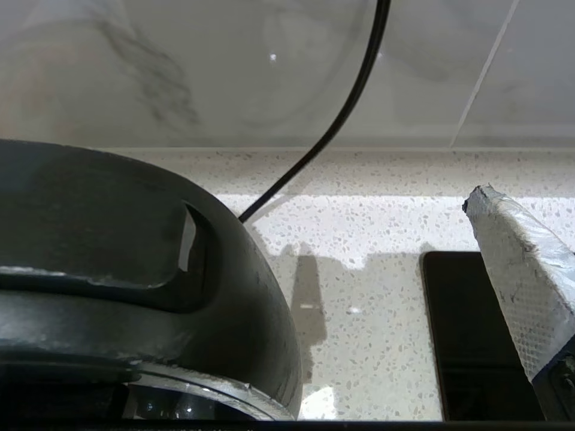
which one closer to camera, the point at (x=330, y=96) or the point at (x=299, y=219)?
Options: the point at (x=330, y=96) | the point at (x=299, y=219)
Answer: the point at (x=330, y=96)
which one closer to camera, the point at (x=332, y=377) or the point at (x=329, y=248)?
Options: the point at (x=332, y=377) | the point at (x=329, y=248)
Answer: the point at (x=332, y=377)
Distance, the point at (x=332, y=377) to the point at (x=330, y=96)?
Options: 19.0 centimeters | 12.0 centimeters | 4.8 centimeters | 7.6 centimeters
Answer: 19.0 centimeters
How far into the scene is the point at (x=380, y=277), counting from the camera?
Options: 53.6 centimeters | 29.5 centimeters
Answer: 29.5 centimeters
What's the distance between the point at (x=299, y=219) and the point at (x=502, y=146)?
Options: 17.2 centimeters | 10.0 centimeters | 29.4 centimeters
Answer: 17.2 centimeters
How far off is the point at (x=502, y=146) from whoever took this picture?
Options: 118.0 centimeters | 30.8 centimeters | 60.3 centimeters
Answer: 30.8 centimeters
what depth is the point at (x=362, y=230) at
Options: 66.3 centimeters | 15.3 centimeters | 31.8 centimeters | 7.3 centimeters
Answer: 31.8 centimeters
